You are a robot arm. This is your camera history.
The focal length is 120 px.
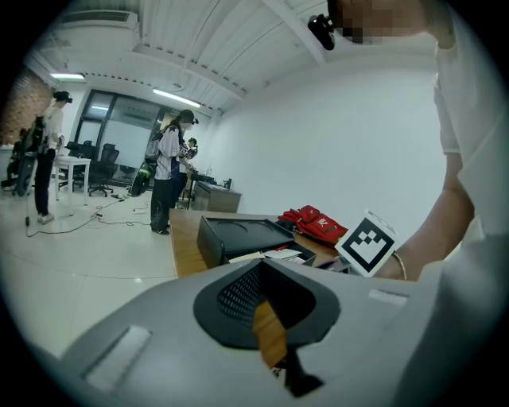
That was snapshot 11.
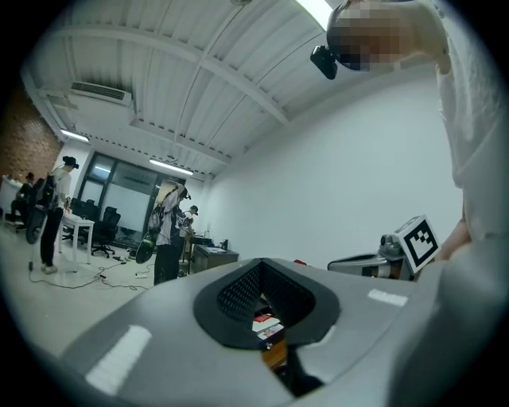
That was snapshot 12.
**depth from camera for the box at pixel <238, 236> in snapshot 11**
0.272 m

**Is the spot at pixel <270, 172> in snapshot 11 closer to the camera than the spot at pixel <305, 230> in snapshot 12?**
no

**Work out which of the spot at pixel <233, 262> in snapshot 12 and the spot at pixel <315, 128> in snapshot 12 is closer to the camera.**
the spot at pixel <315, 128> in snapshot 12

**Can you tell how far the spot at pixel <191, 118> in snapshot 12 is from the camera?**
1.733 m

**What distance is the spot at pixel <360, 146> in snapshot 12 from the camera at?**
0.819 m

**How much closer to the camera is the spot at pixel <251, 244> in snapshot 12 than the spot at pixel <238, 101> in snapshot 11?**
0.650 m

